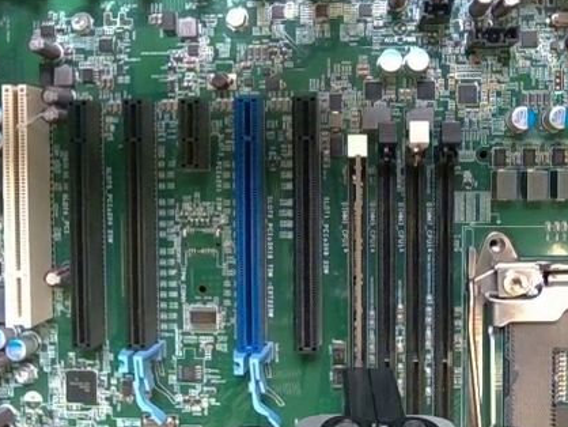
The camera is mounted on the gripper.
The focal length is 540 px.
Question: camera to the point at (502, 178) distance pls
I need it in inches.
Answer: 7.2 in.

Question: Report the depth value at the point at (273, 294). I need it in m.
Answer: 0.202 m.

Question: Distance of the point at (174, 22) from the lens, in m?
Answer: 0.199 m.

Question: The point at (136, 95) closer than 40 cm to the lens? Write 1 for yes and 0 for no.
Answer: 1

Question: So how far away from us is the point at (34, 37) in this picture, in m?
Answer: 0.196 m.

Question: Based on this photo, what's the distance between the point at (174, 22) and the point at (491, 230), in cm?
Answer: 14.0 cm.

